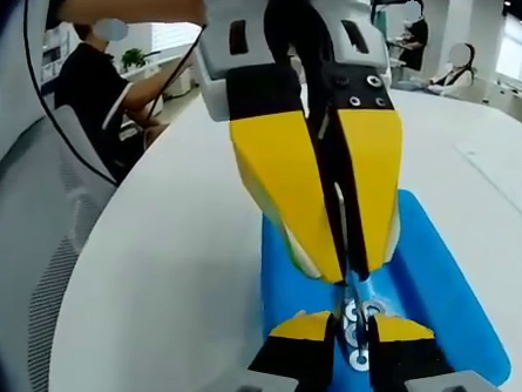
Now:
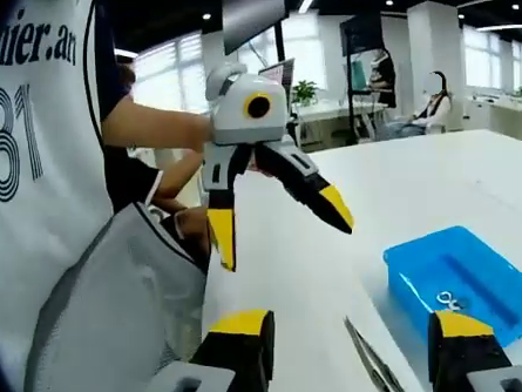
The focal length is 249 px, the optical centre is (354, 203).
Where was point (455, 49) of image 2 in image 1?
[493, 33]
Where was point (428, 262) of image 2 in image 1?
hidden
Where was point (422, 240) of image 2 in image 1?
hidden
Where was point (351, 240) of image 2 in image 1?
hidden
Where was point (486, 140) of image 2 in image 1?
[501, 121]
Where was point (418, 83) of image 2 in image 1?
[445, 53]
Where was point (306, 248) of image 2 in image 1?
[218, 176]
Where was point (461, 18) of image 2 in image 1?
[507, 5]
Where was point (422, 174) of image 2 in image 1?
[406, 127]
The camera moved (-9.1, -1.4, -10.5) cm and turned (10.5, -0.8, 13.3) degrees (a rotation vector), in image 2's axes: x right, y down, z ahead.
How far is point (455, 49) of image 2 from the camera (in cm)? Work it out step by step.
Same point in image 1: (493, 33)
Lens distortion: too large to triangulate
Depth ≈ 365.9 cm
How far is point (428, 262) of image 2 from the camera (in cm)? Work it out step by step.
Same point in image 1: hidden, so can't triangulate
Depth ≈ 31.8 cm
